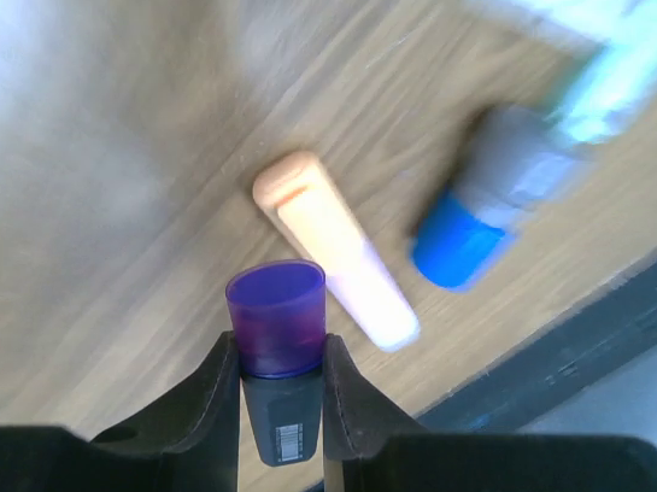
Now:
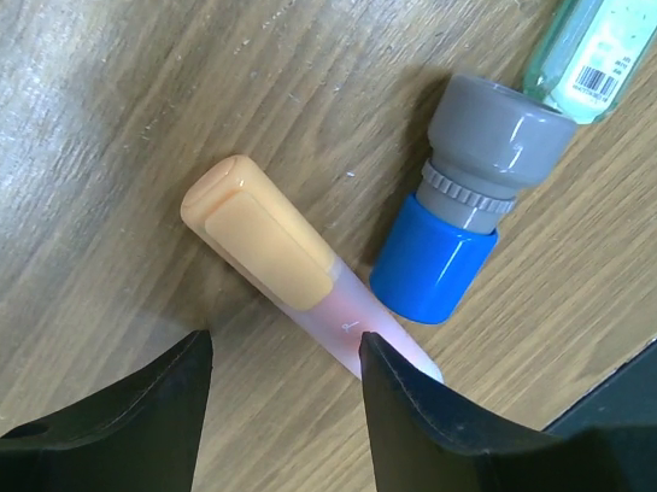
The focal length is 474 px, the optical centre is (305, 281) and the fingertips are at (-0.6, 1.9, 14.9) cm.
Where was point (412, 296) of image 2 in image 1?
[436, 264]
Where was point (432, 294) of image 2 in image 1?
[450, 265]
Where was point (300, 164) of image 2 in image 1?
[368, 166]
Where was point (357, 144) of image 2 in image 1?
[415, 152]
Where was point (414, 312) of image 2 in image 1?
[435, 277]
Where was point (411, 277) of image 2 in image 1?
[441, 253]
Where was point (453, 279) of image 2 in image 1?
[470, 255]
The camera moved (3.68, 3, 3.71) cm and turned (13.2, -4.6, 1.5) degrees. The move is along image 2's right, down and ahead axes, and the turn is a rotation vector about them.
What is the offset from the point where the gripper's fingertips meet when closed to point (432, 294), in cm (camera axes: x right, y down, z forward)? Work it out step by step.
Match in image 1: (450, 265)
Lens distortion: small
With the camera's turn undone = (450, 265) rotated by (-13.2, 4.6, -1.5) degrees = (497, 372)
Shift in y = 372 - 294 = 78 px
Pixels from centre = 372 - 281 = 91 px
Depth = (focal length * move down - pixels from centre * move ahead) / shift = (474 * 3 - 91 * 3.71) / 78 = (1422 - 337.61) / 78 = 1084.39 / 78 = 13.9 cm
Right of the camera = (x - centre x) * depth / focal length = (432 - 305) * 13.9 / 474 = 3.7 cm
Down from the camera = (y - centre y) * depth / focal length = (294 - 281) * 13.9 / 474 = 0.4 cm
Offset = (right, down, depth) - fingertips = (3.7, 0.4, 13.9) - (-0.6, 1.9, 14.9) = (4.3, -1.5, -1.0) cm
Between the fingers? maybe
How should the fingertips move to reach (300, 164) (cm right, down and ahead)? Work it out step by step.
Match in image 1: (368, 166)
Lens distortion: small
With the camera's turn undone = (368, 166) rotated by (-13.2, 4.6, -1.5) degrees = (403, 275)
Shift in y = 275 - 164 = 111 px
Pixels from centre = 275 - 281 = -6 px
Depth = (focal length * move down - pixels from centre * move ahead) / shift = (474 * 3 - (-6) * 3.71) / 111 = (1422 - (-22.26)) / 111 = 1444.26 / 111 = 13.0 cm
Right of the camera = (x - centre x) * depth / focal length = (300 - 305) * 13.0 / 474 = -0.1 cm
Down from the camera = (y - centre y) * depth / focal length = (164 - 281) * 13.0 / 474 = -3.2 cm
Offset = (right, down, depth) - fingertips = (-0.1, -3.2, 13.0) - (-0.6, 1.9, 14.9) = (0.5, -5.1, -1.9) cm
Between the fingers? no
